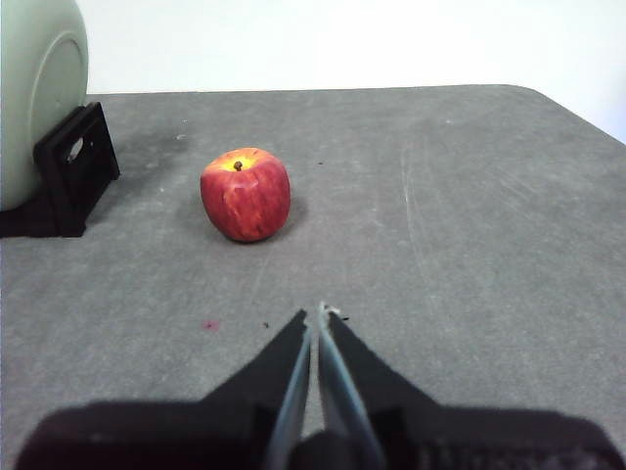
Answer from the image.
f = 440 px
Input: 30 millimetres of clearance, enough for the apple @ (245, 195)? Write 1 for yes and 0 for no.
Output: 0
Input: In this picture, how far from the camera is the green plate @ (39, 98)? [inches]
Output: 12.8 inches.
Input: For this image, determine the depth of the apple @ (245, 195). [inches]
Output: 13.1 inches.
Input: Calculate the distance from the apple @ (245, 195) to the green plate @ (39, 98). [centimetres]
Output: 16.7 centimetres.
